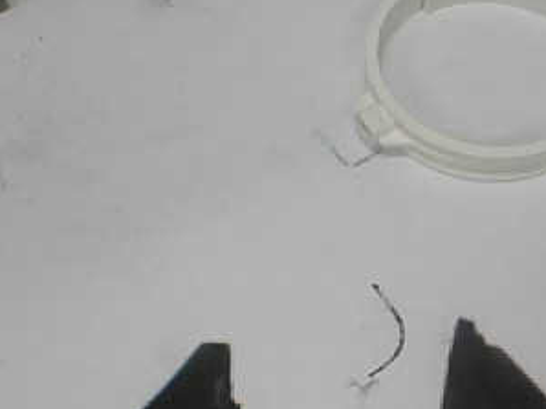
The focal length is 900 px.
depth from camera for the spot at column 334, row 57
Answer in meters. 0.451
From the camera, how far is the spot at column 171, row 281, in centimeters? 39.5
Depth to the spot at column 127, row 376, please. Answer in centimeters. 37.4
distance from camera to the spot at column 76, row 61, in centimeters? 46.1
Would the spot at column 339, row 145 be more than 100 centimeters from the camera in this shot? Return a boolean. false
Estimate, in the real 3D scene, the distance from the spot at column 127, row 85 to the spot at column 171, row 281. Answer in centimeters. 11.1
